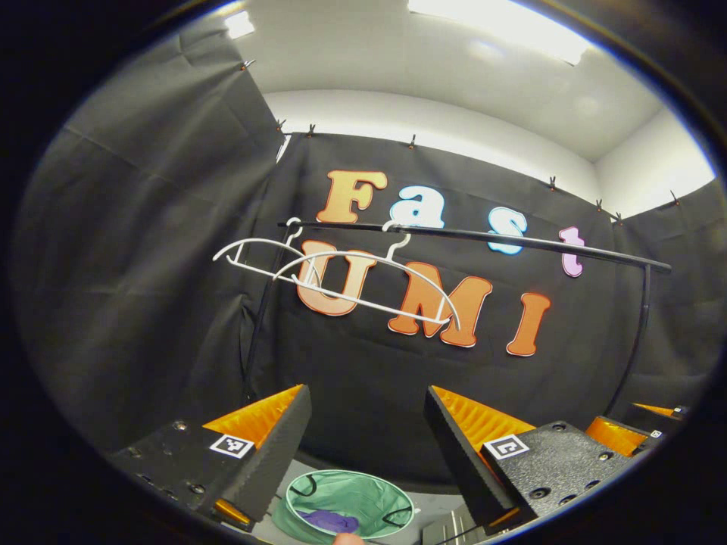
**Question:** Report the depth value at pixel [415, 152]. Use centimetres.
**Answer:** 89 centimetres

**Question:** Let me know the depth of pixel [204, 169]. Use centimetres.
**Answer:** 60 centimetres

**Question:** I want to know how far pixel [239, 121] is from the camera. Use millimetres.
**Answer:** 643 millimetres

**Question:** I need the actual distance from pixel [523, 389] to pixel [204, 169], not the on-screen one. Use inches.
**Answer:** 54 inches

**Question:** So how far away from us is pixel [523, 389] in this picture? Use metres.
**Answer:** 0.62 metres

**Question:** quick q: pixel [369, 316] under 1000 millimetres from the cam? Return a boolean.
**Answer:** True

